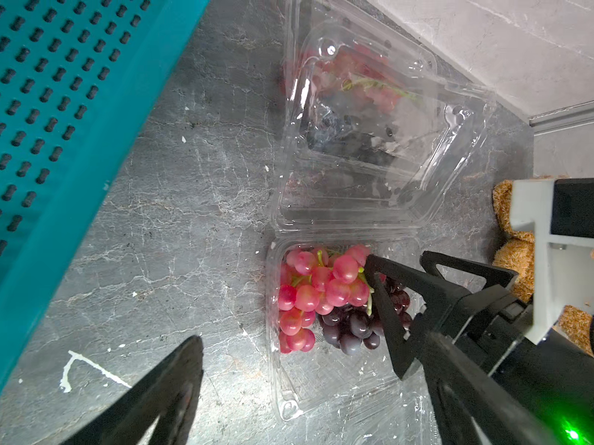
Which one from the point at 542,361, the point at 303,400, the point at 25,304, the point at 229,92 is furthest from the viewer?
the point at 303,400

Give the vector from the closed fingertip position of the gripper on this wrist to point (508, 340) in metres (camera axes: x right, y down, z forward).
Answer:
(0.108, 0.013, 0.032)

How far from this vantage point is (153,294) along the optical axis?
0.201 meters

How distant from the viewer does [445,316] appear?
0.139 m

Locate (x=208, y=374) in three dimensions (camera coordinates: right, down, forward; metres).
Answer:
(-0.073, 0.119, 0.220)

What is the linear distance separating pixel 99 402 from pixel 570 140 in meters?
0.862

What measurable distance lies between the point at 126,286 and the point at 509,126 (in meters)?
0.662

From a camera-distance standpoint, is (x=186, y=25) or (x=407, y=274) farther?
(x=407, y=274)

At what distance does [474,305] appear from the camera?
0.137 m

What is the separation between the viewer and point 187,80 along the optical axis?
207 millimetres

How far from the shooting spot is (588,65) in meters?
0.374

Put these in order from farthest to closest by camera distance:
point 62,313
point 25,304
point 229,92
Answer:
point 229,92
point 62,313
point 25,304

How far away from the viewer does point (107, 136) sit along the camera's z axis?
0.327ft

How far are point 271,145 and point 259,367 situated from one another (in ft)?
0.643

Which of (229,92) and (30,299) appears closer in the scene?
(30,299)

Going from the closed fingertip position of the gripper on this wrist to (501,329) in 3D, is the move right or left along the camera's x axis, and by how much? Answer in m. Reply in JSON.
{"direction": "right", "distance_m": 0.106}

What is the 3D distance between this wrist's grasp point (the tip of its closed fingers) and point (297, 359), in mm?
181

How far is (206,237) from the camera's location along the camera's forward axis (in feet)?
0.710

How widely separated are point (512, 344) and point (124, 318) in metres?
0.248

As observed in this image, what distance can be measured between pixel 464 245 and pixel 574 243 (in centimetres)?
30.7

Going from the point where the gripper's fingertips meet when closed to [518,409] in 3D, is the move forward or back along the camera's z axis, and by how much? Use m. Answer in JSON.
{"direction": "back", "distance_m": 0.038}

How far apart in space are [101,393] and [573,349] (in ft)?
0.966

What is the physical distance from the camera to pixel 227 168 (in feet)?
0.730

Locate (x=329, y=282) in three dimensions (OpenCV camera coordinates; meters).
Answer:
(0.028, 0.045, 0.205)

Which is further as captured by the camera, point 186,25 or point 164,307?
point 164,307

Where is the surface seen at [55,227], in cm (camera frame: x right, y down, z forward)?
(-8.4, 0.1, 9.4)

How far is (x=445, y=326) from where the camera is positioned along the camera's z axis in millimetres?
141
